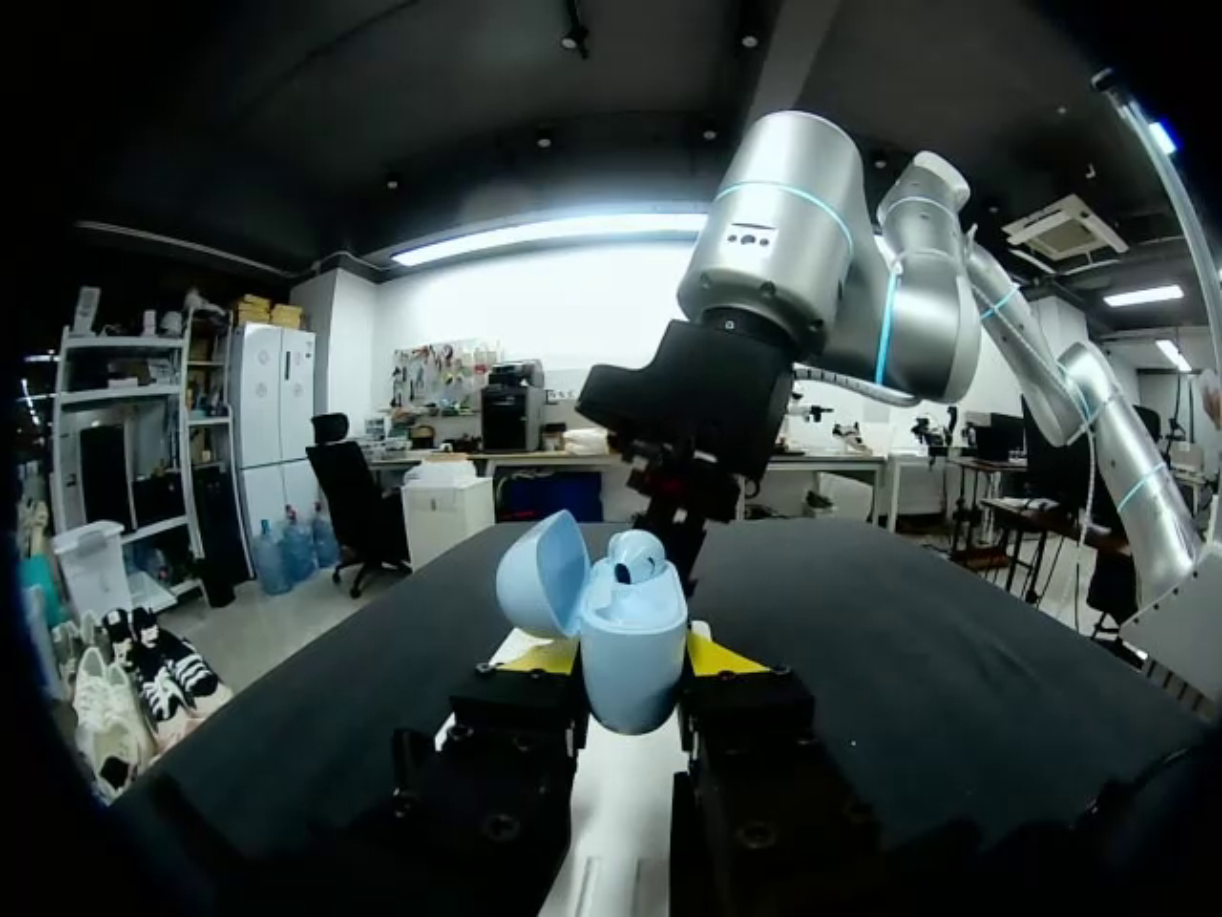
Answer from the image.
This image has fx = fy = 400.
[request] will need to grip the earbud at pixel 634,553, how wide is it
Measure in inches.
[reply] 0.6 in
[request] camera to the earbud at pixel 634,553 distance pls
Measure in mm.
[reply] 106 mm
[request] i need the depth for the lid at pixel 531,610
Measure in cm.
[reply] 10.0 cm
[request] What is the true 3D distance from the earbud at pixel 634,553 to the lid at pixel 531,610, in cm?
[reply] 3.2 cm
